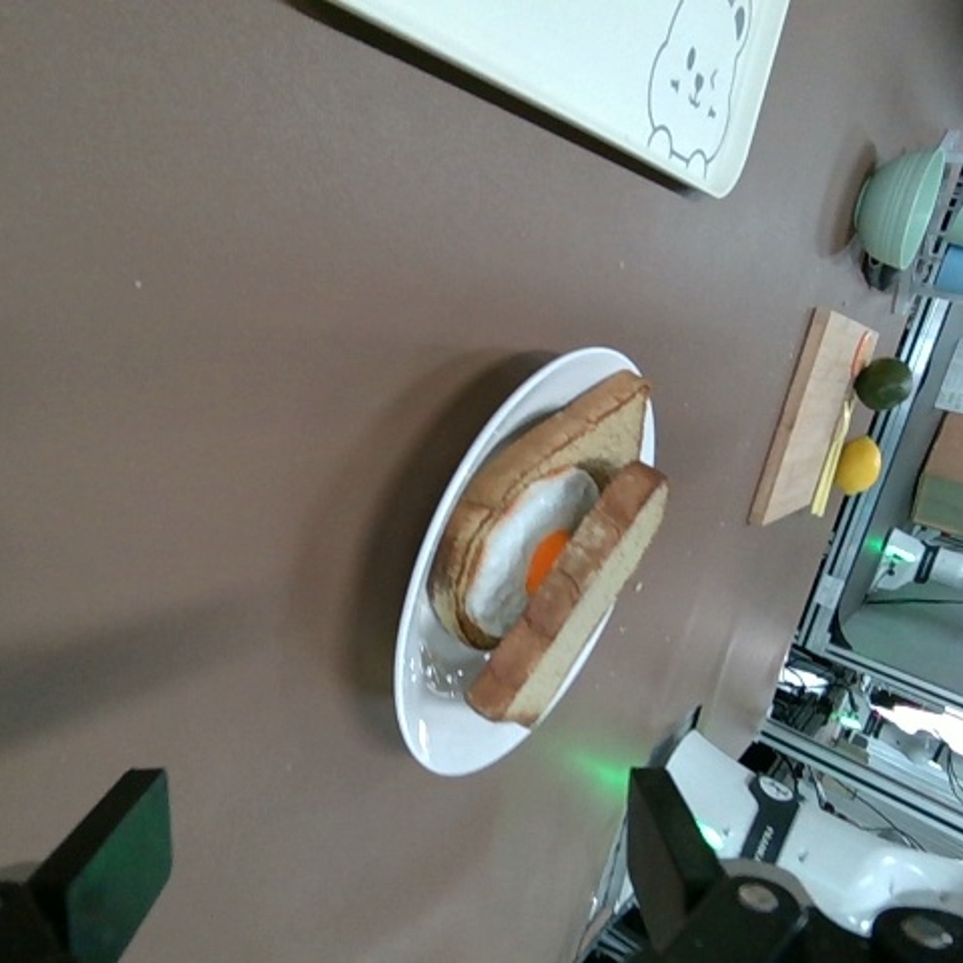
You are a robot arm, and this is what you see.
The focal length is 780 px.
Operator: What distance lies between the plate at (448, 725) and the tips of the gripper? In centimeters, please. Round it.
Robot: Around 21 cm, I'd say.
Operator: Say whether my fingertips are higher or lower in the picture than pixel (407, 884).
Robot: In the picture, the fingertips appear higher than pixel (407, 884).
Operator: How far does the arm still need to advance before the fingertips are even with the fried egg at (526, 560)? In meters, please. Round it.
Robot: It's 0.18 m.
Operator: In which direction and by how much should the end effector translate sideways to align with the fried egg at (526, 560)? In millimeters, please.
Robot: 44 mm right.
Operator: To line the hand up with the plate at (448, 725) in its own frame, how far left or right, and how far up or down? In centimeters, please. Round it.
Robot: Shift 1 cm right and 7 cm down.
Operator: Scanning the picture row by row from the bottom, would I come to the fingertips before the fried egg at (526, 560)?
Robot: Yes.
